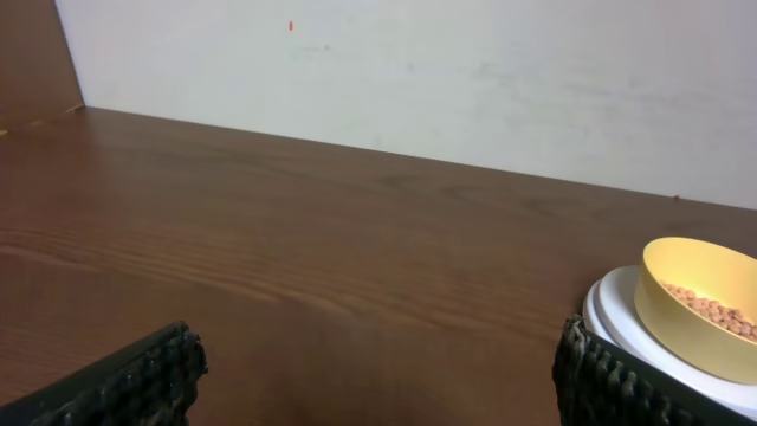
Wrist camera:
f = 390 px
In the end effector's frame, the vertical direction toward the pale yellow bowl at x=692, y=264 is down.
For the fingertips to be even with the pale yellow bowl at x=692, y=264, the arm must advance 7.7 in.
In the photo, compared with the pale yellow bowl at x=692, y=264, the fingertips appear lower.
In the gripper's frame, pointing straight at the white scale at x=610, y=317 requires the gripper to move down.
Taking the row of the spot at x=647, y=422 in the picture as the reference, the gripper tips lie above it.
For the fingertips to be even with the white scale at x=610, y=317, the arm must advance 6.5 in.
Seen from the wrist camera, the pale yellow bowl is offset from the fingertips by 10.2 in to the right.
